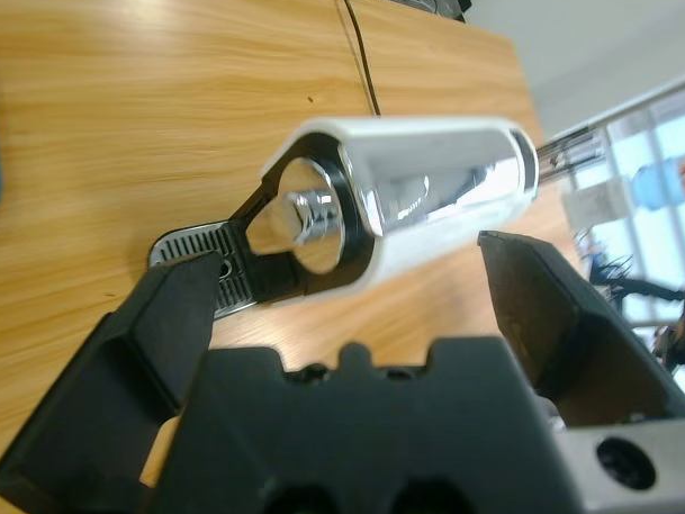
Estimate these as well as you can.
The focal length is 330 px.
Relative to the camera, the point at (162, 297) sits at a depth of 0.084m.
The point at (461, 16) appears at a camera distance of 2.346m.
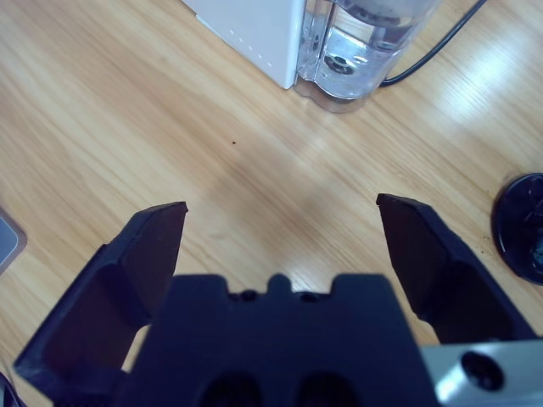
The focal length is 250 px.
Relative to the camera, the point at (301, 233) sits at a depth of 0.238m.
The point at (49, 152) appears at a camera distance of 0.239m.
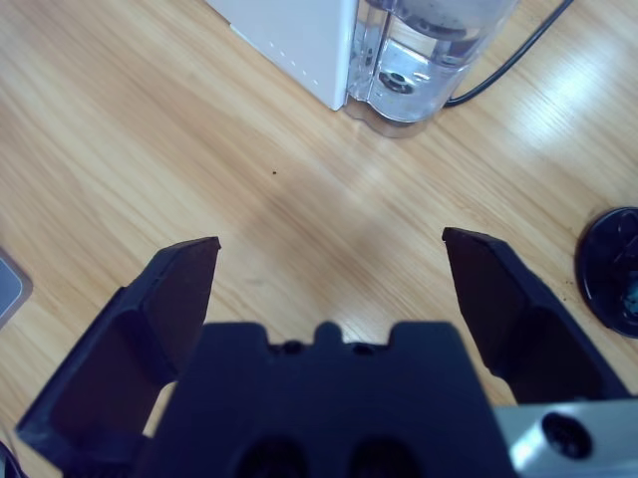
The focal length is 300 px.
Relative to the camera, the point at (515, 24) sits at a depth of 0.273m.
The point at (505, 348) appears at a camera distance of 0.081m.
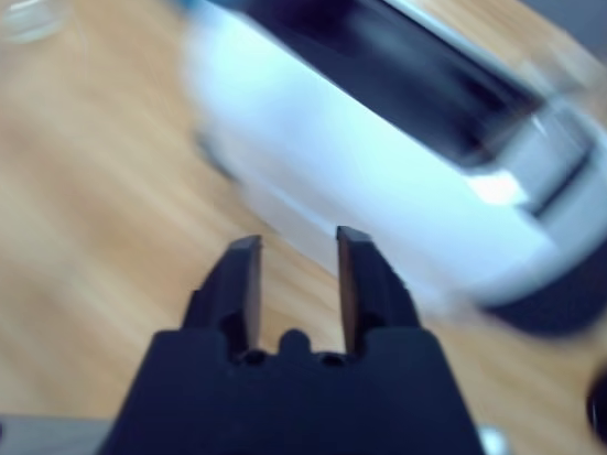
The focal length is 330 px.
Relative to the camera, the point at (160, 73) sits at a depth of 0.389m.
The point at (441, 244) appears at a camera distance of 0.153m.
